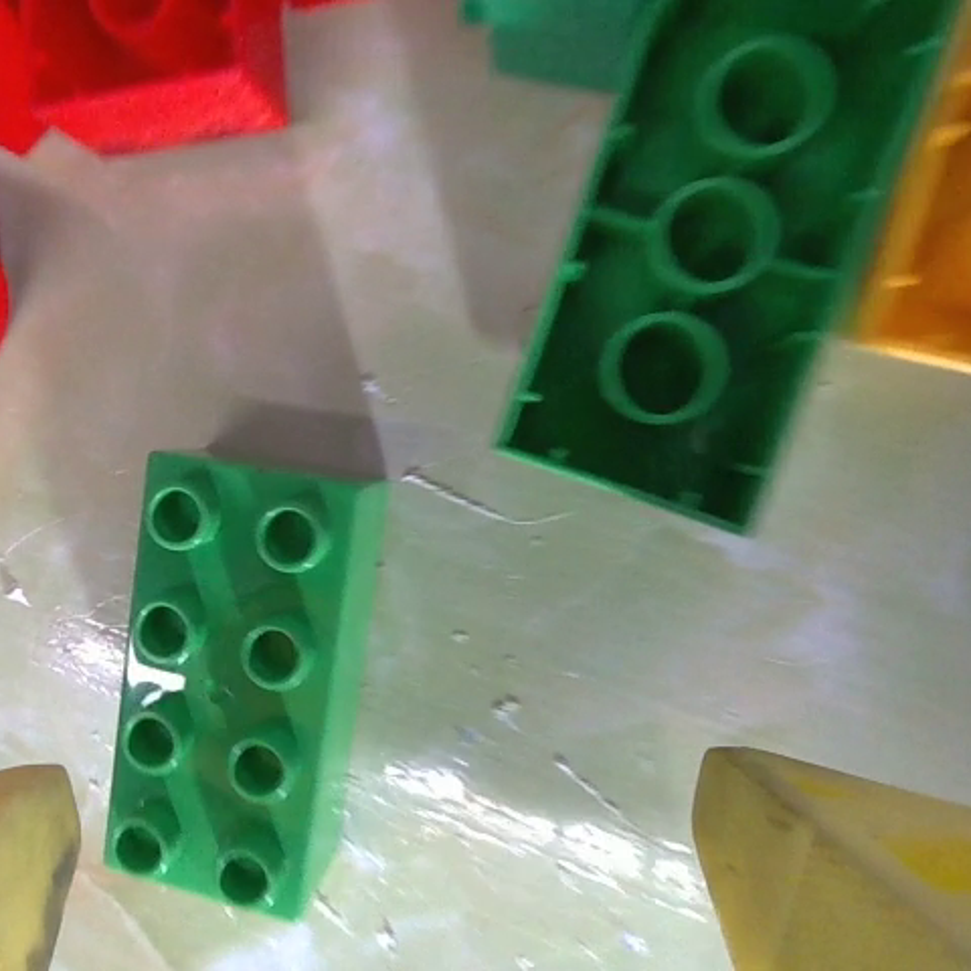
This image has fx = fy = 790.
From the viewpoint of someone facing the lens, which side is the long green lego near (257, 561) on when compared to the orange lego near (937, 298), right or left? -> Right.
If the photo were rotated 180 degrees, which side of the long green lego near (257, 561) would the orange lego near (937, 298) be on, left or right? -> Left.
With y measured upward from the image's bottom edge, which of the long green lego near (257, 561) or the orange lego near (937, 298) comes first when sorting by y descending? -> The orange lego.
